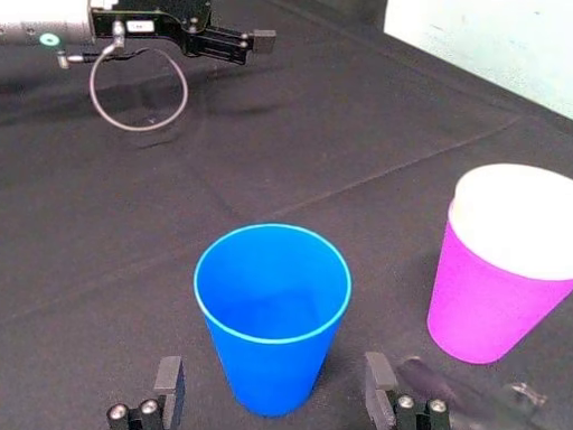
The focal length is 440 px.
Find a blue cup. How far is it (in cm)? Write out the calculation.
Position in the image: (271, 283)
Opposite edges: (251, 227), (311, 387)
Apparent size = sqrt((311 - 251)^2 + (387 - 227)^2) = 171 px
Actual size ≈ 8.0 cm
Depth = focal length * actual size / apparent size = 440 * 8.0 / 171 = 20.6 cm
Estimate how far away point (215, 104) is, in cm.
46.3
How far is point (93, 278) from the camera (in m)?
0.293
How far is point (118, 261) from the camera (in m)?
0.303
